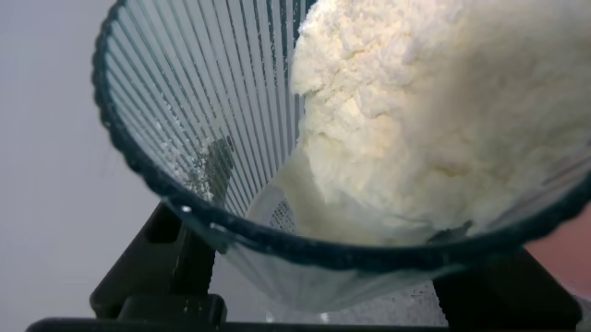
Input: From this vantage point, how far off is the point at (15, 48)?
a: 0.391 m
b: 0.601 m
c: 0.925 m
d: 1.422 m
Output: a
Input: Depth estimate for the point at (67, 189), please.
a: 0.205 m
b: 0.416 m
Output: b
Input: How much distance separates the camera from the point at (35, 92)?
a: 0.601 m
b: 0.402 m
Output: b
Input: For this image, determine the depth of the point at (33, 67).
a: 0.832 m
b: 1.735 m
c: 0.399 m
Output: c
